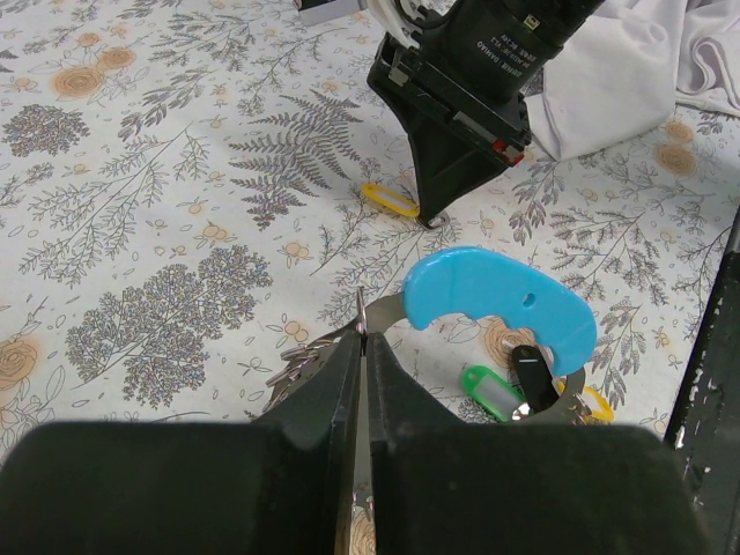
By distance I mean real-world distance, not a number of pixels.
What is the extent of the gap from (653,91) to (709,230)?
0.455 feet

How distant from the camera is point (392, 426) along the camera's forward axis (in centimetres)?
7.3

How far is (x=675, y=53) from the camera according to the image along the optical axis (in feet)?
1.38

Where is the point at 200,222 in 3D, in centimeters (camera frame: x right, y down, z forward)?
(-12.3, -4.4, 32.1)

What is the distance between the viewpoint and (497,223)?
1.140 feet

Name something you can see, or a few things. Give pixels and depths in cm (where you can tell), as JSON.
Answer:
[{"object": "keyring", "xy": [361, 315]}, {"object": "crumpled white cloth", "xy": [624, 81], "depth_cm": 40.3}, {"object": "loose yellow-headed key", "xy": [390, 200], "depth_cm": 33.5}]

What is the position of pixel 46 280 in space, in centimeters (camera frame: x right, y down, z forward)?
(-21.1, -0.2, 28.8)

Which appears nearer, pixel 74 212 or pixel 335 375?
pixel 335 375

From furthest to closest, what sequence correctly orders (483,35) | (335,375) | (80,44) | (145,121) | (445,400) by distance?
(80,44) > (145,121) > (445,400) > (483,35) > (335,375)

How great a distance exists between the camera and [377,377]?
0.10 m

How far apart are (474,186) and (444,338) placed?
10.2 cm

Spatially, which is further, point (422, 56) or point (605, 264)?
point (605, 264)

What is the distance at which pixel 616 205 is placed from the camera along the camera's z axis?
0.37 metres

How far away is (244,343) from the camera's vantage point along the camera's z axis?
281 millimetres

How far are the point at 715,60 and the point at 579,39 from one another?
0.14 metres

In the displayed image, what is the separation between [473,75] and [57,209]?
0.960ft

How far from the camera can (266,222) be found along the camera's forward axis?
0.33 metres

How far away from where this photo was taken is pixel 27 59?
383 millimetres
